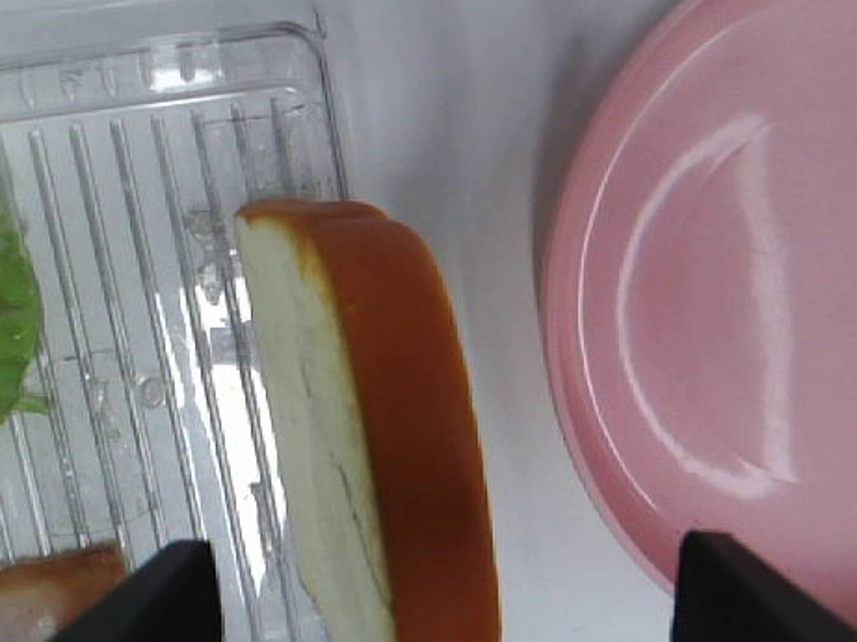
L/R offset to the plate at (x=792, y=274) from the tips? 10.7 centimetres to the right
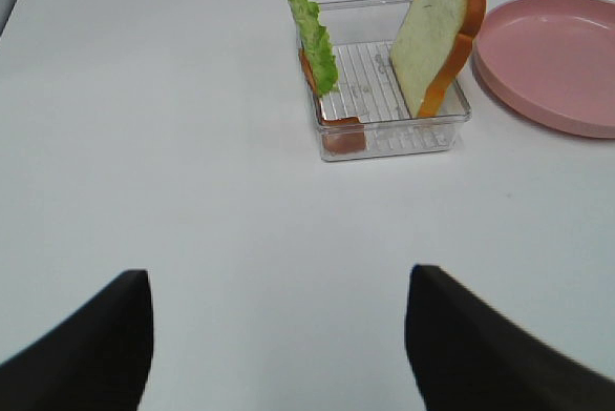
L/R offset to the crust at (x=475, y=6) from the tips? 16.3 centimetres to the right
